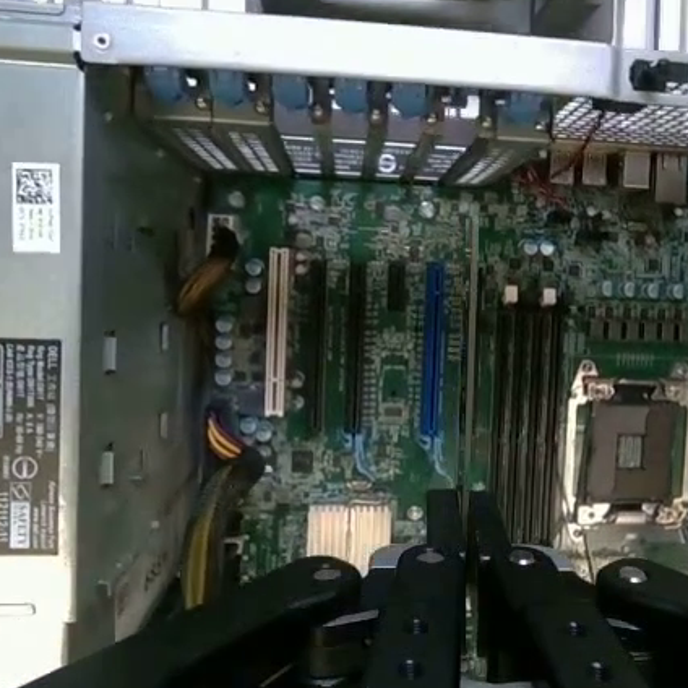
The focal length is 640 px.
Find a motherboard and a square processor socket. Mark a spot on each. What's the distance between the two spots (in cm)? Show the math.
Motherboard: pixel (505, 341), depth: about 34.8 cm
Square processor socket: pixel (632, 435), depth: about 36.0 cm
Gap in the image plane: about 9.1 cm
Depth gap = 36.0 - 34.8 = 1.2 cm
Straight-line distance = sqrt(gap in the image plane^2 + depth gap^2) = sqrt(9.1^2 + 1.2^2) = 9.2 cm
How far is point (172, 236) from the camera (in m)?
0.285
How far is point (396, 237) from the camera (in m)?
0.343
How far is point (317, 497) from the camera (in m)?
0.344
